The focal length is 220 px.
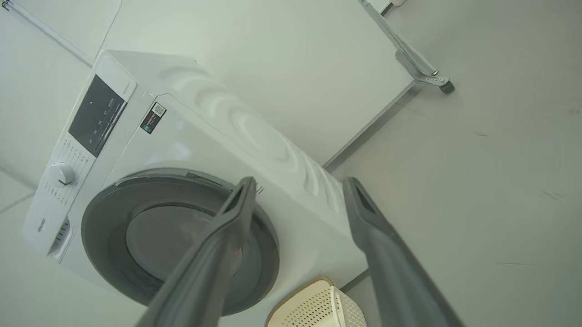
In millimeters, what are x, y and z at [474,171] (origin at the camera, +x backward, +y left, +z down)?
(-559, -476, -25)

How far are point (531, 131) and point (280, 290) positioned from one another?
75.9 centimetres

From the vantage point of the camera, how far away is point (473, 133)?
63.3 centimetres

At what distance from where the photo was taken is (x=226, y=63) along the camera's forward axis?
2.948 feet

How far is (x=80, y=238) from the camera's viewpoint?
530 mm

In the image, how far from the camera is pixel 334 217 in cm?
59.8

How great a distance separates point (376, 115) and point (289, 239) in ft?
2.499

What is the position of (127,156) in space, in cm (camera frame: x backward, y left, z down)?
(-44.2, 33.1, -5.2)

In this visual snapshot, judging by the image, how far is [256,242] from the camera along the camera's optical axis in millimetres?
505

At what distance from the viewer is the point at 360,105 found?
3.258 ft

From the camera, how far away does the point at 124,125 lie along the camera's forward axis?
1.361 ft

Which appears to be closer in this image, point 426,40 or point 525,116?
point 525,116

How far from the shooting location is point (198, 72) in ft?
2.187

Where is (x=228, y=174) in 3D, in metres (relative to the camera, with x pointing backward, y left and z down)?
(-0.469, 0.131, -0.016)

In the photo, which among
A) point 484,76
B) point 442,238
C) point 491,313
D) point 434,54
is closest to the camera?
point 491,313

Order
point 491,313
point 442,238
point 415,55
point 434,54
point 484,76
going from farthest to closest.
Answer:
point 434,54 > point 415,55 > point 484,76 > point 442,238 > point 491,313

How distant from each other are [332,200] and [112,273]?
628 millimetres

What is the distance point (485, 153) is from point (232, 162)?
644mm

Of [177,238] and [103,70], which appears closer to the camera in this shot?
[103,70]

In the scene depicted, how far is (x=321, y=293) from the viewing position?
24.22 inches

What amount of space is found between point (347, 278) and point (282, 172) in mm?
362

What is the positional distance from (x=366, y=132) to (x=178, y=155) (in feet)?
3.168

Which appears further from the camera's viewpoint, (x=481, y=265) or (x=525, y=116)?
(x=525, y=116)
